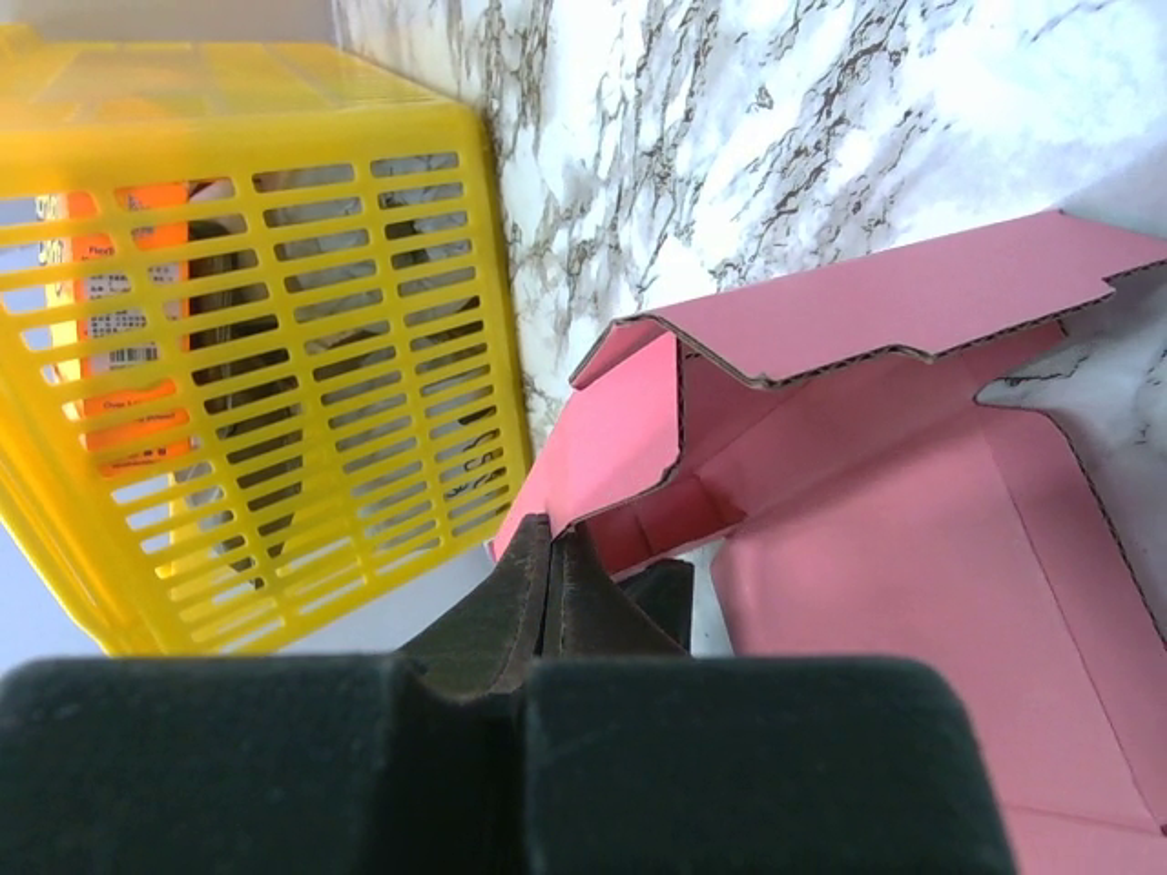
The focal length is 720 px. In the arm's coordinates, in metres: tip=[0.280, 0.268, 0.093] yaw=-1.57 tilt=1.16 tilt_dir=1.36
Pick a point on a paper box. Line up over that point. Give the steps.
Paper box: at (795, 418)
Going straight down, the gripper lands at: (847, 438)
Gap right in the image ≈ -0.017 m
Gap up in the image ≈ -0.004 m
Image right, in the arm's axes = (cos(yaw), sin(yaw)) = (cos(-1.57), sin(-1.57)) = (0.001, -1.000)
Image up, in the arm's axes = (-sin(yaw), cos(yaw)) = (1.000, 0.001)
Move = gap right · image right + gap up · image up = -0.017 · (0.001, -1.000) + (-0.004) · (1.000, 0.001) = (-0.004, 0.017) m
New position = tip + move = (0.280, 0.268) + (-0.004, 0.017) = (0.276, 0.285) m
Distance to move = √((-0.004)² + 0.017²) = 0.017 m
Lined up already (within 0.02 m)? 0.017 < 0.02, so yes
